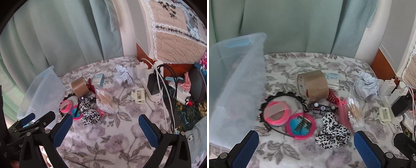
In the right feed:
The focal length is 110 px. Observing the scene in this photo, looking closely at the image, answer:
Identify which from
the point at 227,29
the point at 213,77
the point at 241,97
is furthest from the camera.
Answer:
the point at 227,29

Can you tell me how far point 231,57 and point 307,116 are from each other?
0.313 metres

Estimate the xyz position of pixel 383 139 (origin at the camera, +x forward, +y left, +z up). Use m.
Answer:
(0.241, -0.205, -0.147)

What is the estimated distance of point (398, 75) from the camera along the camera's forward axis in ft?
1.058

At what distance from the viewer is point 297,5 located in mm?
316

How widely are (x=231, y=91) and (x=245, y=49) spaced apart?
22.9cm

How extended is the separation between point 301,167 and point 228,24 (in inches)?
19.99

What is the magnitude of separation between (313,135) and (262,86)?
0.201 m

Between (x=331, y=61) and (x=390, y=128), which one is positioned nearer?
(x=390, y=128)

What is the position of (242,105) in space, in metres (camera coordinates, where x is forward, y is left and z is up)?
(0.184, 0.134, -0.038)

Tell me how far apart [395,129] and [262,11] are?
58.9 centimetres

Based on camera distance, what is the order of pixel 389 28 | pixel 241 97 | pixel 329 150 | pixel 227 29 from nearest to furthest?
pixel 241 97 < pixel 329 150 < pixel 227 29 < pixel 389 28

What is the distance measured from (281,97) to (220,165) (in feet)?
0.911

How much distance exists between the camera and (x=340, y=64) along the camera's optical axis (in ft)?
1.536

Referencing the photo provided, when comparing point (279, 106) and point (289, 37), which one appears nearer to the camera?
point (279, 106)

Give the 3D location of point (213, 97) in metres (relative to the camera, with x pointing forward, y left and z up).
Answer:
(0.266, 0.334, -0.032)

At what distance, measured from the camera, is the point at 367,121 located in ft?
0.923

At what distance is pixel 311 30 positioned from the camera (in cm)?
39.2

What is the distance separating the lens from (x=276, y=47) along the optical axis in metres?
0.450

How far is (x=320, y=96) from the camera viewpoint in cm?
27.7

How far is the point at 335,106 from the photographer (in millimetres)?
271

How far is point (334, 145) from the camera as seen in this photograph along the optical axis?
0.206 meters
